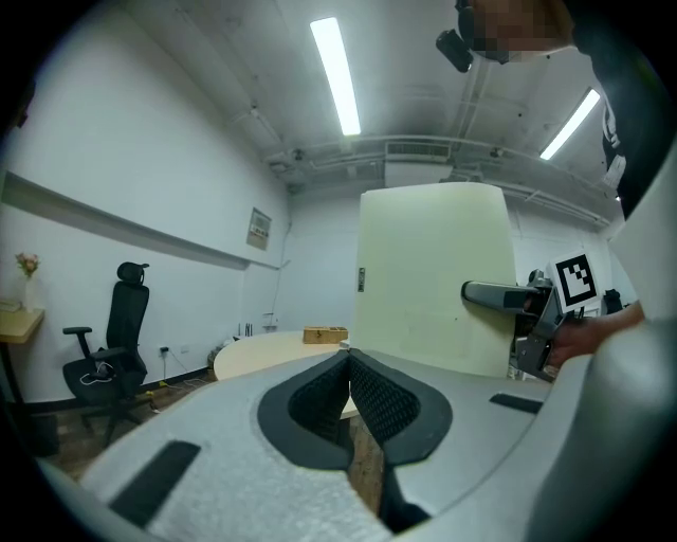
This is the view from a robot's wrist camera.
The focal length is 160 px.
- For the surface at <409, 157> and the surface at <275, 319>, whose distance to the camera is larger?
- The surface at <275, 319>.
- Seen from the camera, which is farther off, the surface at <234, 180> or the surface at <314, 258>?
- The surface at <314, 258>.
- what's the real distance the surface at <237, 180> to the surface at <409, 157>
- 2.26 meters.
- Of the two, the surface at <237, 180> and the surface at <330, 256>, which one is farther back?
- The surface at <330, 256>.
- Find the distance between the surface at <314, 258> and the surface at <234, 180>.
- 1.65 meters.
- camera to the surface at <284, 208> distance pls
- 2.76 meters.
